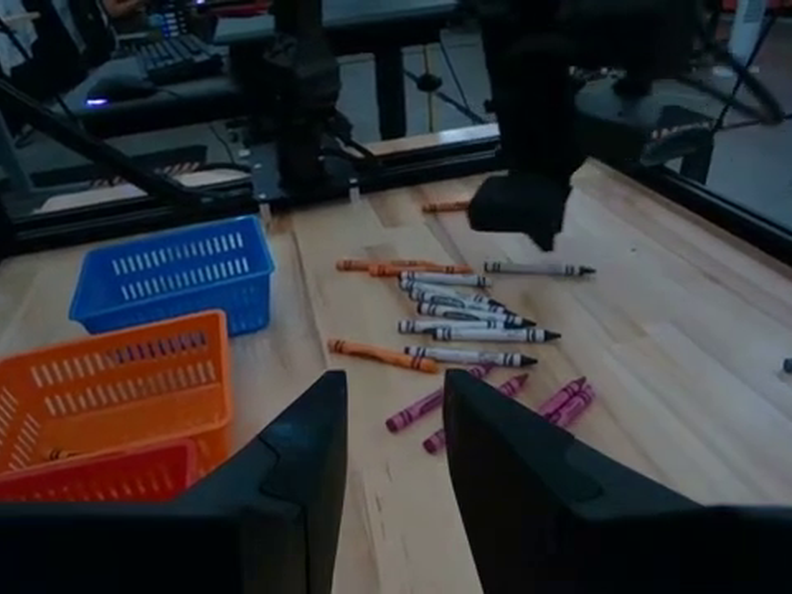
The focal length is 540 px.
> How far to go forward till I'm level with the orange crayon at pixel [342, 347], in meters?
0.270
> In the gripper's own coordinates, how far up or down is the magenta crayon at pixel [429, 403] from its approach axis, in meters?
down: 0.131
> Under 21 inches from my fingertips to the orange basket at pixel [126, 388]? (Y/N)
Y
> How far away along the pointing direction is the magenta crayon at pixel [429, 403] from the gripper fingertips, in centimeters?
20.7
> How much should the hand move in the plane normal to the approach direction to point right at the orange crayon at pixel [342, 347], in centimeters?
left: 1.1 and down: 12.1
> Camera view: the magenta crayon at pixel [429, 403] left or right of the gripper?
right
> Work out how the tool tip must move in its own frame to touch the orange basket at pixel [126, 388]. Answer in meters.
left: 0.163, down: 0.135 and forward: 0.233
